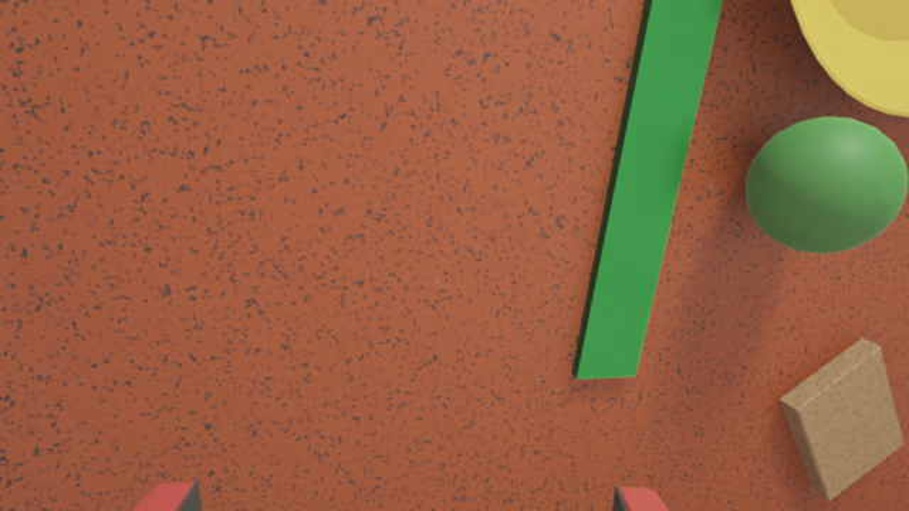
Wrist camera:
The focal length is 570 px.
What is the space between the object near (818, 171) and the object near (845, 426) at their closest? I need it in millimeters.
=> ~69 mm
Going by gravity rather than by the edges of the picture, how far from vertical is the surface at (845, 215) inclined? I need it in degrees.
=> ~57 deg
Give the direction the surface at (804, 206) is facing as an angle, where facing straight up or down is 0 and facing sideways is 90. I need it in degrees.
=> ~60 deg
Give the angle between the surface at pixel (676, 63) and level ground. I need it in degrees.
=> ~0 deg
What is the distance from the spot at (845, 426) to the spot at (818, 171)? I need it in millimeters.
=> ~129 mm
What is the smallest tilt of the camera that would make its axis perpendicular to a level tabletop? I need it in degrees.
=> ~25 deg
